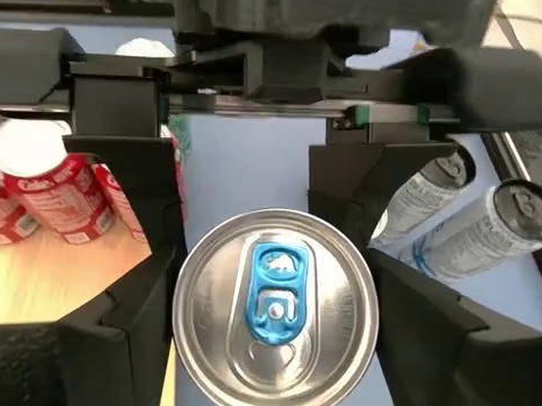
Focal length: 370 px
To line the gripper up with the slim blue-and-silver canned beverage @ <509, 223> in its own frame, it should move 19 centimeters to the right and 6 centimeters down.
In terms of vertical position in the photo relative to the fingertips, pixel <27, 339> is further down.
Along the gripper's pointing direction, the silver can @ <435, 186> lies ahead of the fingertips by 18 centimeters.
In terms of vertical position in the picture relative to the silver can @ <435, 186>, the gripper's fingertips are further down.
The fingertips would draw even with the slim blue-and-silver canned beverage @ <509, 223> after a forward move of 16 centimeters.
